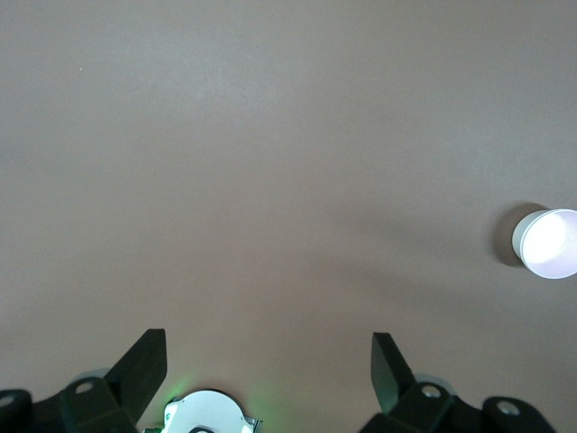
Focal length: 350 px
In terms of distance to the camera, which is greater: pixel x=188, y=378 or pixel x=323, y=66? pixel x=188, y=378
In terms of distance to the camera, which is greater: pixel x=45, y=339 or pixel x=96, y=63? pixel x=45, y=339
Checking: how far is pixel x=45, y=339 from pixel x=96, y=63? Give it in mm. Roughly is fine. 551 mm
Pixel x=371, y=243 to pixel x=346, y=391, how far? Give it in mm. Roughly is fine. 317 mm
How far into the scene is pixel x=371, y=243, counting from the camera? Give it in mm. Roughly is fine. 636 mm
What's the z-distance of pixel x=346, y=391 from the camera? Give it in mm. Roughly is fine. 706 mm
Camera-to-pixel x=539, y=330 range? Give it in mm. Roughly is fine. 659 mm
